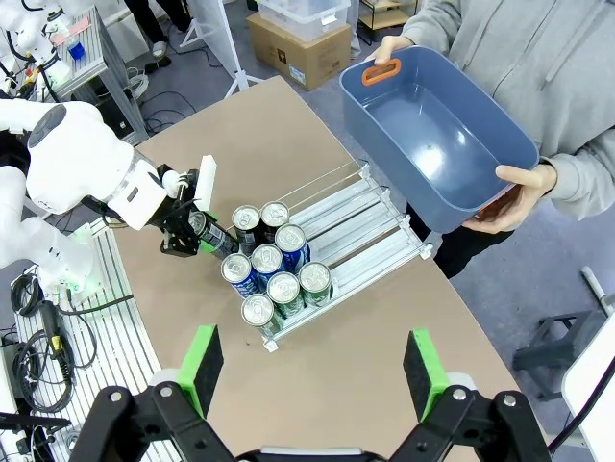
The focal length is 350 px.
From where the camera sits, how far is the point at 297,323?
2.143 feet

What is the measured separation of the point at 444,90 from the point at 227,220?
1.723ft

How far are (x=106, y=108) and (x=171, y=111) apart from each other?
464 millimetres

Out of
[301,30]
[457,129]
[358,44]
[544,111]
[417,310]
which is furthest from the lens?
[358,44]

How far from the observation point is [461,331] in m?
0.625

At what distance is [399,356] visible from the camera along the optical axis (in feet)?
2.025

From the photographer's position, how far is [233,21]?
252.0cm

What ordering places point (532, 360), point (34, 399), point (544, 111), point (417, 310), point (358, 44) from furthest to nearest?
point (358, 44)
point (532, 360)
point (34, 399)
point (417, 310)
point (544, 111)

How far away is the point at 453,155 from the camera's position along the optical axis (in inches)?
21.73

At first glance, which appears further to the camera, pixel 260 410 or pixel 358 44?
pixel 358 44

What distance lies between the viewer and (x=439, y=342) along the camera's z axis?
621 mm

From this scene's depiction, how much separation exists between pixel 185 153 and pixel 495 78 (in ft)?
2.407

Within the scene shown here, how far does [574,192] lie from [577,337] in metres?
0.984

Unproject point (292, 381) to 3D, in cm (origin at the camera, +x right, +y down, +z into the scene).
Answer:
(-2.6, 26.6, 61.4)

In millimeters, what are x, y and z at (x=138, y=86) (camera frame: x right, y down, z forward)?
(-1284, -1178, 2248)

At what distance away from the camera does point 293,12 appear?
1.610m

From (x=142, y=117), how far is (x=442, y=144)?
2.214m

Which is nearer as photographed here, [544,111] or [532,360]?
[544,111]

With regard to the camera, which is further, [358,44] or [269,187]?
[358,44]

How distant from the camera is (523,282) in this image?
153.5 centimetres

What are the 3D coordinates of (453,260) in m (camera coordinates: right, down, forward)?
(0.477, 0.065, 1.057)

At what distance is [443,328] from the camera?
0.631 metres

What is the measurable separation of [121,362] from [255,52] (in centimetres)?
227.4
